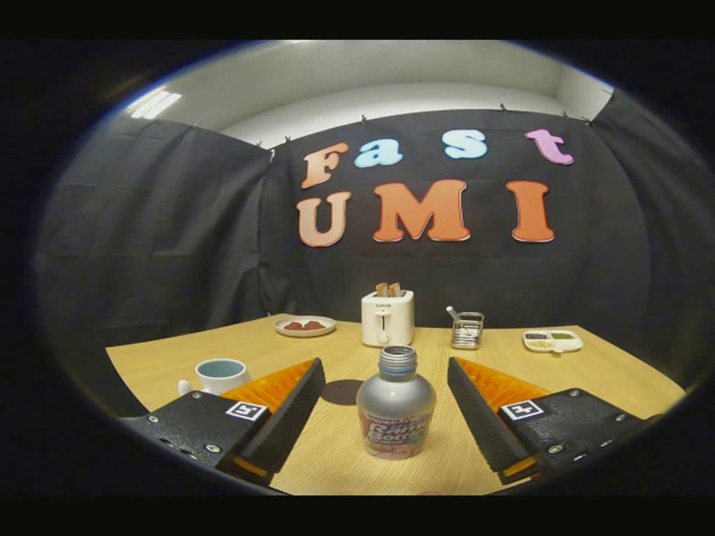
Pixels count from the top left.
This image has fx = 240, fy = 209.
Input: Give a pixel on the bottle, and its distance along the optical axis in inches.
Output: 395,406, 6.7in
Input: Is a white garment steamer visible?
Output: no
Input: how far away is point 363,271 from the camera in this shot
Output: 39.9in
Input: Find a white toaster. Give the pixel, then the depth in inches.
Output: 387,318, 23.4in
Input: Find the dark round coaster. Give the pixel, then the depth in inches.
Output: 342,391, 14.5in
